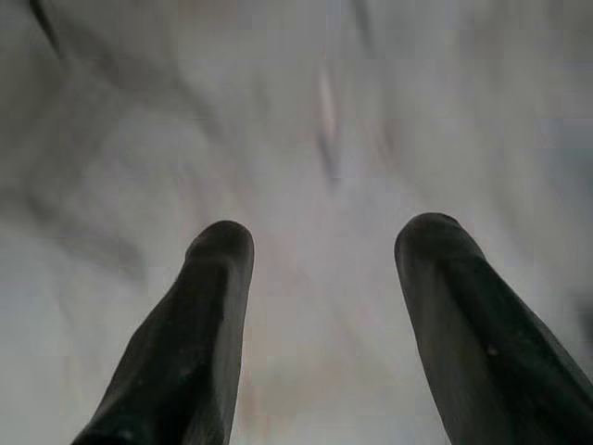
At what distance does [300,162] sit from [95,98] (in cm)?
52.7

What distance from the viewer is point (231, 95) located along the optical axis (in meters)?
0.828

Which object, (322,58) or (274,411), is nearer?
(274,411)

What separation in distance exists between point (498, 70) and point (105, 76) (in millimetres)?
910

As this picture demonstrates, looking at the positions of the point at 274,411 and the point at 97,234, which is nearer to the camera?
the point at 274,411

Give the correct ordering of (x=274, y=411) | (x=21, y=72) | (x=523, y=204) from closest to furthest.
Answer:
1. (x=274, y=411)
2. (x=523, y=204)
3. (x=21, y=72)

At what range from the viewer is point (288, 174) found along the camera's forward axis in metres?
0.759

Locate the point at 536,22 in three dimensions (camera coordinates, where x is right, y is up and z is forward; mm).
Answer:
(540, 448, 820)

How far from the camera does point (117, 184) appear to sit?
2.626 ft

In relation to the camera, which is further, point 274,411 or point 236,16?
point 236,16

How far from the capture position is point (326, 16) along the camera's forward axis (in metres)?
0.880

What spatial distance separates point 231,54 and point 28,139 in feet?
1.699

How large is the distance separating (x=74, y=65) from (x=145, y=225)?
1.600ft

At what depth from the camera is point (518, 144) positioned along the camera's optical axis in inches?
29.85

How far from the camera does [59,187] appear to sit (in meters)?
0.815

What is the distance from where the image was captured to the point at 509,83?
0.781 m

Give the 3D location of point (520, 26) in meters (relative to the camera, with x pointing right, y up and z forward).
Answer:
(0.503, 0.440, 0.820)

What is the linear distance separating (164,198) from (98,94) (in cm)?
33.7

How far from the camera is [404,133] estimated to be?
768 millimetres

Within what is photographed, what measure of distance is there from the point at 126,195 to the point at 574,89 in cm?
97.7

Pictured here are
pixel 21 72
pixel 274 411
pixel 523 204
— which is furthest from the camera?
pixel 21 72

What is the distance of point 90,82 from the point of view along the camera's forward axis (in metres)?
0.890

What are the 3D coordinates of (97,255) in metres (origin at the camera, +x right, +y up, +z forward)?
(-0.418, -0.070, 0.771)
